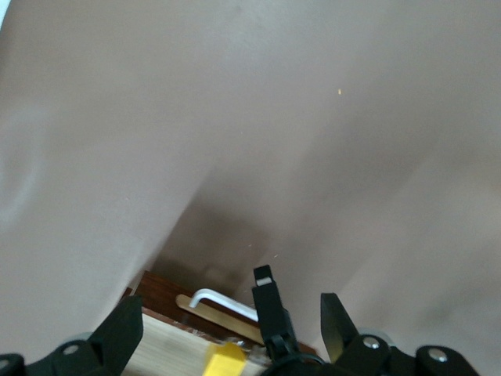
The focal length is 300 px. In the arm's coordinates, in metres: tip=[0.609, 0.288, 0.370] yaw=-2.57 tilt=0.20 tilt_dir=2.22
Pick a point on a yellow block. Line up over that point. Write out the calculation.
Yellow block: at (225, 360)
Where the gripper would land: (240, 157)
Error right in the image ≈ -0.027 m
Error up in the image ≈ -0.262 m
Image right, in the arm's axes = (cos(yaw), sin(yaw)) = (cos(-2.57), sin(-2.57)) = (-0.841, -0.541)
Image up, in the arm's axes = (-sin(yaw), cos(yaw)) = (0.541, -0.841)
Move = error right * image right + error up * image up = -0.027 * (-0.841, -0.541) + (-0.262) * (0.541, -0.841) = (-0.119, 0.235) m
Target = tip + move = (0.609, 0.288) + (-0.119, 0.235) = (0.490, 0.523) m
Distance to move = sqrt((-0.119)^2 + 0.235^2) = 0.263 m
Lined up to begin with (within 0.02 m)? 0.263 >= 0.02, so no
